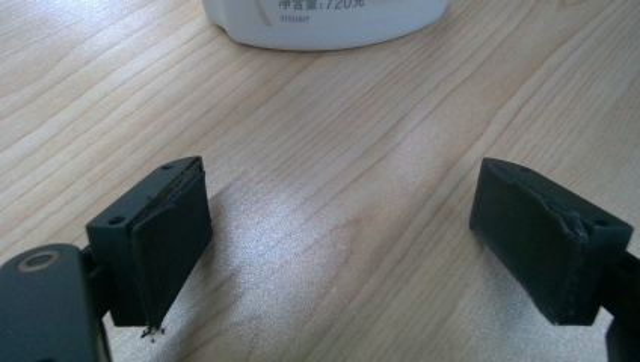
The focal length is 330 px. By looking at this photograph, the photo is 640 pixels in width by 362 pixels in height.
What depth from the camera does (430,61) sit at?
0.432ft

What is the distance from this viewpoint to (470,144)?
0.380 feet

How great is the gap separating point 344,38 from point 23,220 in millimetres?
125

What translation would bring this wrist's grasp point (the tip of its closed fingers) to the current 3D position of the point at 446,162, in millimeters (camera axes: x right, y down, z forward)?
(33, -9, 1)

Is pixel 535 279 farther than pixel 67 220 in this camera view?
No

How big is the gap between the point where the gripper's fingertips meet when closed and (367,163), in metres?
0.010

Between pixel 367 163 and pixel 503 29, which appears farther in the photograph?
pixel 503 29

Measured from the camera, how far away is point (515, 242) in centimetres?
7.7

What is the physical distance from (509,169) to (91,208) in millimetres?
122

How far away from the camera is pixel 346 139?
4.54 inches

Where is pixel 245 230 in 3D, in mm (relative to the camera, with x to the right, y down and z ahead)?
(-23, 15, 101)

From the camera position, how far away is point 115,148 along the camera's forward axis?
0.112 meters

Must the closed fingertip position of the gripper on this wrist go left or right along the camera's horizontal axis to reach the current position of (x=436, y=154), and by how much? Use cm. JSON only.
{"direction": "right", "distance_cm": 3.1}

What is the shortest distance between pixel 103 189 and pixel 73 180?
11 millimetres

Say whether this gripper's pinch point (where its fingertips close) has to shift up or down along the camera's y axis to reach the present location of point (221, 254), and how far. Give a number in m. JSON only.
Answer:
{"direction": "down", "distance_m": 0.020}

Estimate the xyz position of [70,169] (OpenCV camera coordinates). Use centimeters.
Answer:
(-8.3, -0.4, 10.8)

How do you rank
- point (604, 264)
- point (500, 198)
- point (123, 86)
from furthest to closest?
point (123, 86) > point (500, 198) > point (604, 264)

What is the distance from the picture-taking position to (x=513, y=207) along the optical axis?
0.251ft

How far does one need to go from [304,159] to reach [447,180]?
1.92 inches

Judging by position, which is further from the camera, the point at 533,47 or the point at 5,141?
the point at 533,47

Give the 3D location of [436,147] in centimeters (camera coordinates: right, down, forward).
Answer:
(4.1, -1.2, 11.5)

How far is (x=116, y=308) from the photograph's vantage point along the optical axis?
2.51 inches

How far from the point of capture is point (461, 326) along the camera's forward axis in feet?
0.298

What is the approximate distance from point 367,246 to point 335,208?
0.050ft

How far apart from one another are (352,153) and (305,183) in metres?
0.020

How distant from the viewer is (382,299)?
9.4 centimetres

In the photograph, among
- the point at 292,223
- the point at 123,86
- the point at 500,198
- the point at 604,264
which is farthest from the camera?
the point at 123,86
